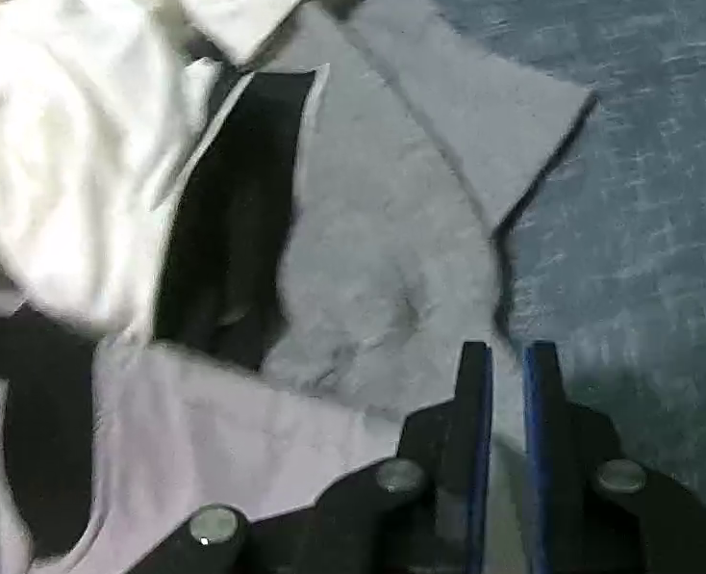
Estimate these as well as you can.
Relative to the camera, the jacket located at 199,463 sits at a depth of 17.9 centimeters.
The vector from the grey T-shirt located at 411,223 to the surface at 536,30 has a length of 11.3 centimeters.
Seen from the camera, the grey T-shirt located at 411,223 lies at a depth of 20.5 centimeters.
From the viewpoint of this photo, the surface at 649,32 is 21.2 centimeters away.
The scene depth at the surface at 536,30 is 23.6 centimeters.
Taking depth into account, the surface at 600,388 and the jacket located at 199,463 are 12.6 centimeters apart.
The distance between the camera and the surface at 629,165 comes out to 19.1 centimeters.
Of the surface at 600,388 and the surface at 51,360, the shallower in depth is the surface at 600,388.
